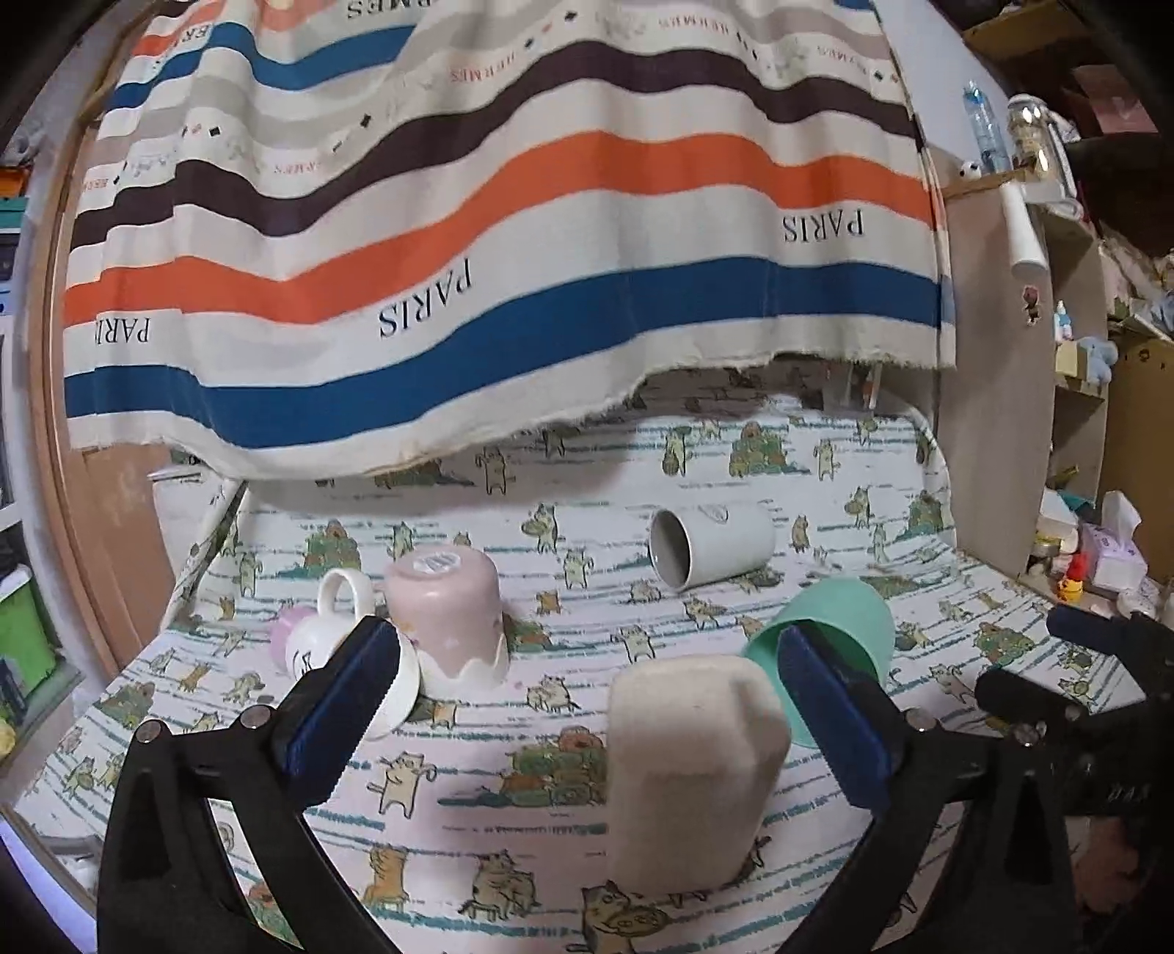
Exchanging the pink cup seen at <452, 613> with the white cup seen at <709, 547>, does the white cup seen at <709, 547> travel toward the image's right or left side?
left
Swinging the camera right or left: which one points it more at the white mug?
left
Suppose the white cup seen at <709, 547> and the white mug were shifted, keeping their distances from the camera, so it looked straight through both. Which would be in front, the white mug or the white cup seen at <709, 547>?
the white mug
Someone faces the lens and wants the beige cup seen at <690, 764>. Starting from the white mug, which way should they reach, their right or left?
left
Moving straight from the camera at a steady speed, which of the white cup seen at <709, 547> or the pink cup seen at <452, 613> would be reached sooner?
the pink cup
